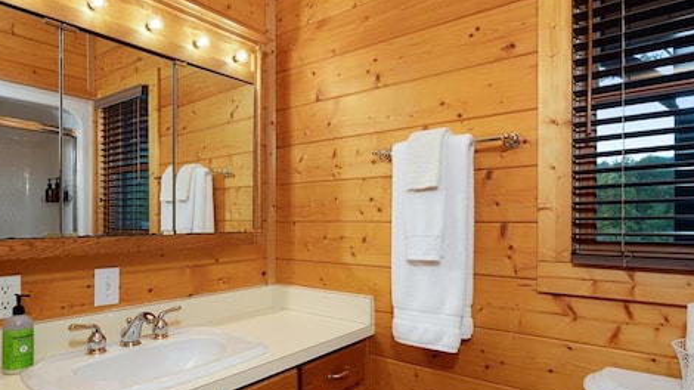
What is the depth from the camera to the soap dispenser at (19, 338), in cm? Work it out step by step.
Opposite edges: (18, 293), (17, 373)
Physical size across the view ≈ 21.1 cm
Size in the image = √((18 - 17)² + (373 - 293)²) = 80 px
Focal length ≈ 450 px
Depth = focal length · physical size / size in the image = 450 · 21.1 / 80 = 118.7 cm
